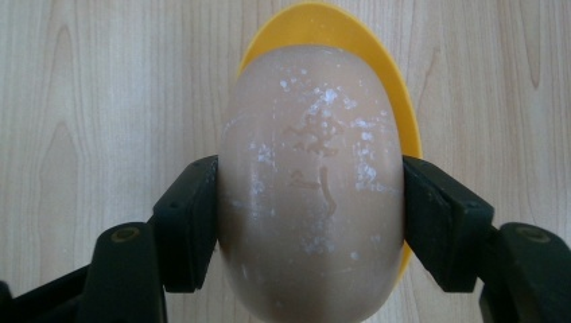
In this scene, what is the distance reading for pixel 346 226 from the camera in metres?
0.071

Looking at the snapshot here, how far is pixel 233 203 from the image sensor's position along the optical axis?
0.077m

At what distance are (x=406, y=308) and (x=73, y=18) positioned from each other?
0.862ft

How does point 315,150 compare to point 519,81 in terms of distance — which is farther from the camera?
point 519,81

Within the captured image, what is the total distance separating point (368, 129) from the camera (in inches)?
3.06

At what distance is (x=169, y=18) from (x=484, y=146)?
0.665ft

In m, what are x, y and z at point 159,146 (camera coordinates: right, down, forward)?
(-0.074, -0.009, 0.173)

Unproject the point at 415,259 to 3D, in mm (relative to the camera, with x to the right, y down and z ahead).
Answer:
(74, 56, 166)

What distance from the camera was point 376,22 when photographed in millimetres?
175

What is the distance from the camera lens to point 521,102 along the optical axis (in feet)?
0.560

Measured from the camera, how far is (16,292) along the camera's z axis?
0.169 meters

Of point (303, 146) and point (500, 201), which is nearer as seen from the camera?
point (303, 146)

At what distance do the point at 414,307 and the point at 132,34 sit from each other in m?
0.231

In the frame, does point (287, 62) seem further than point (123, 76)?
No

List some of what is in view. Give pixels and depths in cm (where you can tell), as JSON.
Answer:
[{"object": "egg", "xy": [313, 182], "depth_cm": 7.1}, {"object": "yellow cup", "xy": [396, 101]}]

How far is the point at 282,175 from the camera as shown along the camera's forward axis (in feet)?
0.236

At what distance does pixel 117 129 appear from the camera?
0.570 feet

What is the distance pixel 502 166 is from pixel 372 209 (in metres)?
0.141
